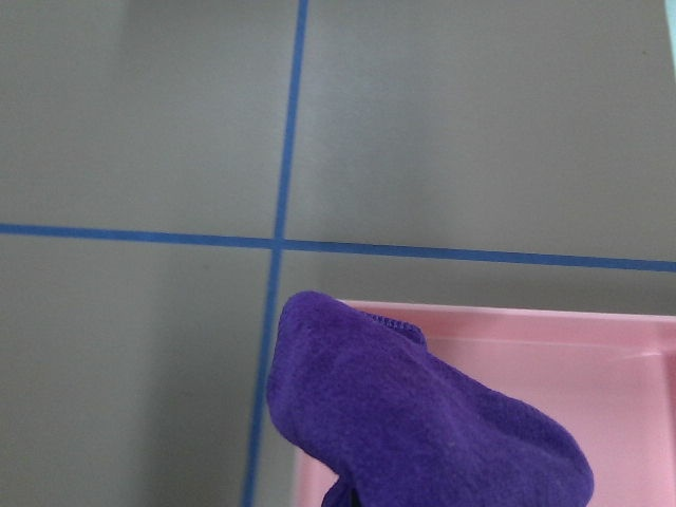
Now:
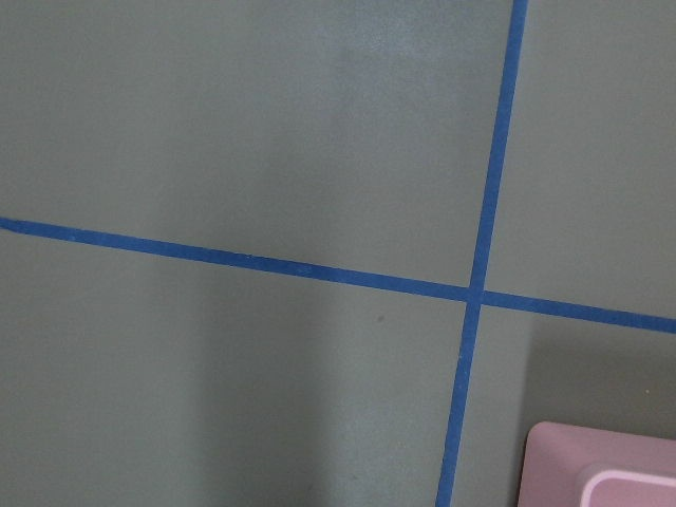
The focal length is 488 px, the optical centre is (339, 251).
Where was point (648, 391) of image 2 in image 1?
[412, 301]
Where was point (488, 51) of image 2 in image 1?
[274, 82]
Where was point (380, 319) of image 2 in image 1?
[205, 267]
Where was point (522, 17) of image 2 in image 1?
[296, 61]
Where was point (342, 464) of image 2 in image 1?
[177, 385]
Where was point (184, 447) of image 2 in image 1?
[44, 386]
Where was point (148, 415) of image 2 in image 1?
[15, 362]
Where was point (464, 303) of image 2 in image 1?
[270, 250]
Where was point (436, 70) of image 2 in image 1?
[240, 96]
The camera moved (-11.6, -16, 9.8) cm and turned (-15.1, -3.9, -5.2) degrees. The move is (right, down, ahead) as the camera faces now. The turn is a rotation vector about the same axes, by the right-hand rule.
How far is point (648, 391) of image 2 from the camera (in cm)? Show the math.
Same point in image 1: (412, 301)
Lens distortion: small
Without the rotation = (412, 301) rotated by (15.1, 3.9, 5.2) degrees = (448, 180)
Disparity in y = 180 - 391 = -211 px
Pixels from centre = 180 - 251 = -71 px
Depth = (focal length * move down - pixels from centre * move ahead) / disparity = (488 * (-16) - (-71) * 9.8) / (-211) = (-7808 - (-695.8)) / (-211) = -7112.2 / (-211) = 33.7 cm
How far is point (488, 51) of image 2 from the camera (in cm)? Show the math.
Same point in image 1: (274, 82)
Lens distortion: small
Without the rotation = (274, 82) rotated by (15.1, 3.9, 5.2) degrees = (325, -84)
Disparity in x = 325 - 488 = -163 px
Pixels from centre = 325 - 339 = -14 px
Depth = (focal length * move right - pixels from centre * move ahead) / disparity = (488 * (-11.6) - (-14) * 9.8) / (-163) = (-5660.8 - (-137.2)) / (-163) = -5523.6 / (-163) = 33.9 cm
